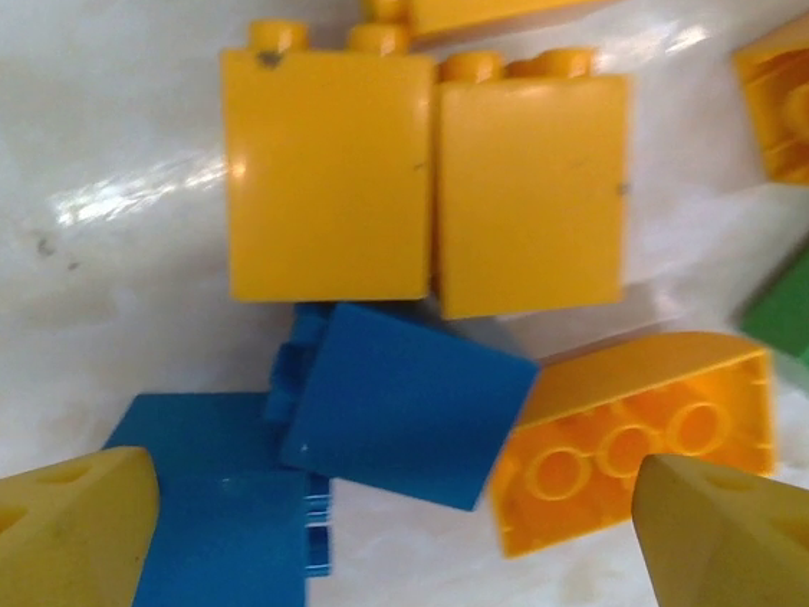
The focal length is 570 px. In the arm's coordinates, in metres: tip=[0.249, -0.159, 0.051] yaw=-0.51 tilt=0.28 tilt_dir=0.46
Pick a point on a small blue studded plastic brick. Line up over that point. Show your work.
Small blue studded plastic brick: pixel (408, 422)
Where the gripper would land: (389, 456)
Gap right in the picture ≈ 0.004 m
Gap up in the picture ≈ 0.007 m
Picture right, in the arm's axes = (cos(yaw), sin(yaw)) = (cos(-0.51), sin(-0.51)) = (0.873, -0.488)
Picture up, in the arm's axes = (-sin(yaw), cos(yaw)) = (0.488, 0.873)
Move = gap right × picture right + gap up × picture up = 0.004 × (0.873, -0.488) + 0.007 × (0.488, 0.873) = (0.007, 0.004) m
New position = tip + move = (0.249, -0.159) + (0.007, 0.004) = (0.256, -0.155) m
Length of the move = √(0.007² + 0.004²) = 0.008 m
Lined up before the move (within 0.02 m)? 0.008 < 0.02, so yes
